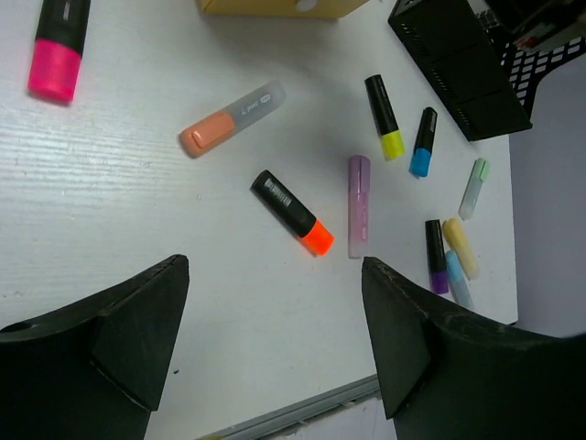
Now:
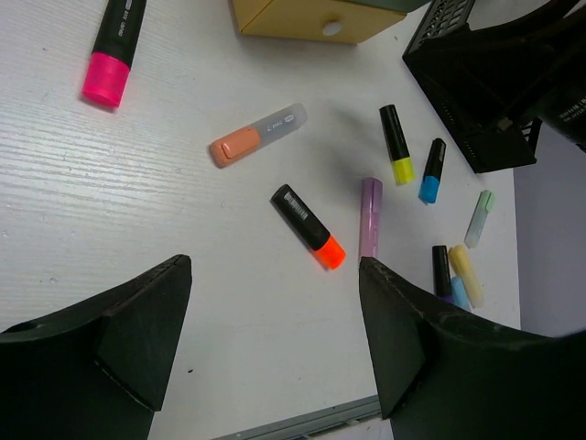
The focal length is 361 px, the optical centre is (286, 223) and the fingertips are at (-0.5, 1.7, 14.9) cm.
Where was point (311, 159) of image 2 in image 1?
[292, 140]
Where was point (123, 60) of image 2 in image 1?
[72, 48]
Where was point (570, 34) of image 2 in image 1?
out of view
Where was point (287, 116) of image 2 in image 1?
[263, 97]
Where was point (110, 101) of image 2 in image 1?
[62, 94]
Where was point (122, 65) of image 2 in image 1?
[71, 53]
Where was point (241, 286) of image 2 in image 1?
[225, 280]
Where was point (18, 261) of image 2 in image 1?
out of view
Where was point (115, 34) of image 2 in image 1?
[60, 17]
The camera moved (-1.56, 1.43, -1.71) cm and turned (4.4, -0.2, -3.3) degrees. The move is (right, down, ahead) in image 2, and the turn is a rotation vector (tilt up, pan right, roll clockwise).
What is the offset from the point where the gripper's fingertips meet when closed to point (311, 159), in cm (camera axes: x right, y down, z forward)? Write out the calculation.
Same point in image 1: (292, 140)
Lens distortion: small
With the camera's turn undone = (292, 140) rotated by (-4.4, 0.2, 3.3) degrees = (297, 169)
Parallax in x = 297 − 311 = -14 px
Pixels from centre = 297 − 286 = 11 px
Depth = (focal length × move right − pixels from centre × move ahead) ÷ parallax = (361 × (-1.56) − 11 × (-1.71)) ÷ (-14) = (-563.16 − (-18.81)) ÷ (-14) = -544.35 ÷ (-14) = 38.9 cm
Right of the camera = (x − centre x) × depth ÷ focal length = (311 − 286) × 38.9 ÷ 361 = 2.7 cm
Down from the camera = (y − centre y) × depth ÷ focal length = (159 − 223) × 38.9 ÷ 361 = -6.9 cm
Offset = (right, down, depth) − fingertips = (2.7, -6.9, 38.9) − (-0.5, 1.7, 14.9) = (3.2, -8.6, 24.0) cm
Would closing now pinch that exact spot? no
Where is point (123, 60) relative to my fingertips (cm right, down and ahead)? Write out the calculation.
Same point in image 1: (72, 48)
Lens distortion: small
With the camera's turn undone = (72, 48) rotated by (-4.4, 0.2, 3.3) degrees = (90, 70)
Parallax in x = 90 − 123 = -33 px
Pixels from centre = 90 − 286 = -196 px
Depth = (focal length × move right − pixels from centre × move ahead) ÷ parallax = (361 × (-1.56) − (-196) × (-1.71)) ÷ (-33) = (-563.16 − 335.16) ÷ (-33) = -898.32 ÷ (-33) = 27.2 cm
Right of the camera ≈ -12.4 cm
Down from the camera ≈ -12.4 cm
Offset = (right, down, depth) − fingertips = (-12.4, -12.4, 27.2) − (-0.5, 1.7, 14.9) = (-11.9, -14.1, 12.3) cm
Would closing now pinch that exact spot? no
